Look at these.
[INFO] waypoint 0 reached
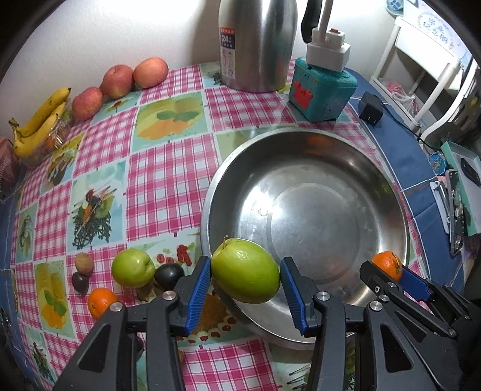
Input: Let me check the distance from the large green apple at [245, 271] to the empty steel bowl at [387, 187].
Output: 0.205 meters
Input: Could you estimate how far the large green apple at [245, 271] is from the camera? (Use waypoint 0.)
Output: 0.099 meters
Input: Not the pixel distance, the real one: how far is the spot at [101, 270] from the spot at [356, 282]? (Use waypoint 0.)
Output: 0.289 meters
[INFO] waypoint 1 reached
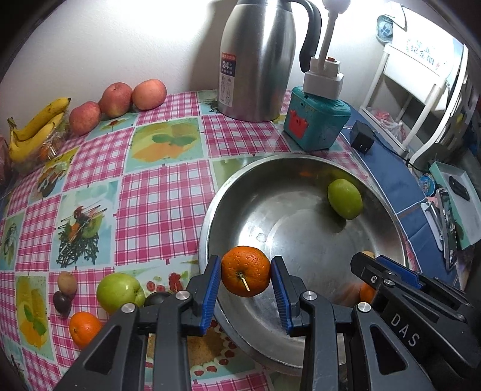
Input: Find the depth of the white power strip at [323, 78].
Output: 0.170 meters
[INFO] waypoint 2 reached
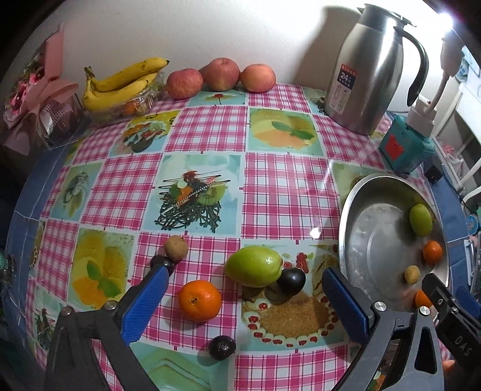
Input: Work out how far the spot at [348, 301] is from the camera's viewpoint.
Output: 0.073 meters
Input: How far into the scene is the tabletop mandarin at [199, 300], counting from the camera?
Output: 0.137 meters
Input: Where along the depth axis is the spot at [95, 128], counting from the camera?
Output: 0.298 meters
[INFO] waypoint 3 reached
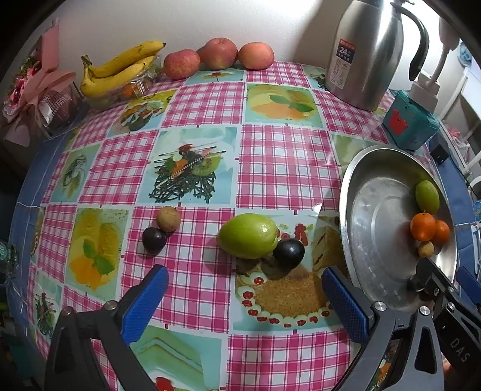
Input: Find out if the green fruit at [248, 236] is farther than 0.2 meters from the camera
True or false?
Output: false
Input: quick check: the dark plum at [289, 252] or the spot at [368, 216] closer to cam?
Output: the dark plum at [289, 252]
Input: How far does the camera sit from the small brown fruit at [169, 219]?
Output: 0.160 meters
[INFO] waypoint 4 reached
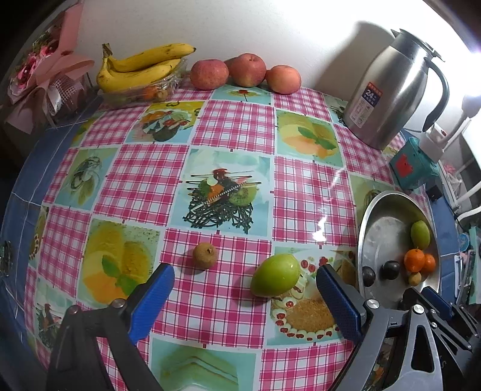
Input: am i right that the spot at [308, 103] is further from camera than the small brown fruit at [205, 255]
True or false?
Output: true
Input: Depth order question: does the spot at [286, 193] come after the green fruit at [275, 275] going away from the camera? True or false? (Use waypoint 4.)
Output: true
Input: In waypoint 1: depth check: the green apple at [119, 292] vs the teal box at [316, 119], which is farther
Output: the teal box
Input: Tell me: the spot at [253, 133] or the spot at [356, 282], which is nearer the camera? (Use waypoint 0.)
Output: the spot at [356, 282]
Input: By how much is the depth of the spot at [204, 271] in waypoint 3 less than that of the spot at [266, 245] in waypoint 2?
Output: 0.027 meters
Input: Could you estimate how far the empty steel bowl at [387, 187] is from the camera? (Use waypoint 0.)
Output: 0.177 meters
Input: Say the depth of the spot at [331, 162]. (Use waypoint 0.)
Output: 0.209 meters
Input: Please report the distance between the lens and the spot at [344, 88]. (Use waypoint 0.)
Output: 0.178 meters
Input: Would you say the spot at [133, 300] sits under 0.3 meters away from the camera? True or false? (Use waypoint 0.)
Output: true
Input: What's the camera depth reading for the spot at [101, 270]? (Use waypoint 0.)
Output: 0.160 meters
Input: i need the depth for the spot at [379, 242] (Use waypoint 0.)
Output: 0.178 meters
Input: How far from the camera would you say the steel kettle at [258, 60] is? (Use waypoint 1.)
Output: 0.203 meters
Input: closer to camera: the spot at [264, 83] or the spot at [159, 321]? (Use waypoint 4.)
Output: the spot at [159, 321]
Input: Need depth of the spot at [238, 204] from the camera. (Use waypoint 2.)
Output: 0.211 meters
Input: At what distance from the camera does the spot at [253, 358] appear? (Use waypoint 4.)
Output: 0.150 meters
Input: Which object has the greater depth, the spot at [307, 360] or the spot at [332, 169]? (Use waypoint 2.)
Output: the spot at [332, 169]
